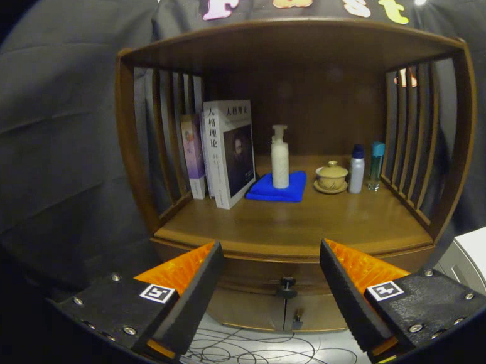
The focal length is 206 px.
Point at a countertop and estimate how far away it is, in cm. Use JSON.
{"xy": [294, 224], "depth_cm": 37.3}
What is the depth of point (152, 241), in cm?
32.0
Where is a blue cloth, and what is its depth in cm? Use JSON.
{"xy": [290, 194], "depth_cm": 46.6}
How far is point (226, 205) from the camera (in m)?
0.439
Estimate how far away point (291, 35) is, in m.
0.250
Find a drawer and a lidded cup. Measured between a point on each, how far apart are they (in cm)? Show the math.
Drawer: pixel (263, 277), depth ≈ 29.5 cm
Lidded cup: pixel (331, 177), depth ≈ 46.7 cm
Difference across the image ≈ 24.1 cm
Depth difference = 46.7 − 29.5 = 17.2 cm
Distance = √(difference across the image² + depth difference²) = √(24.1² + 17.2²) = 29.6 cm
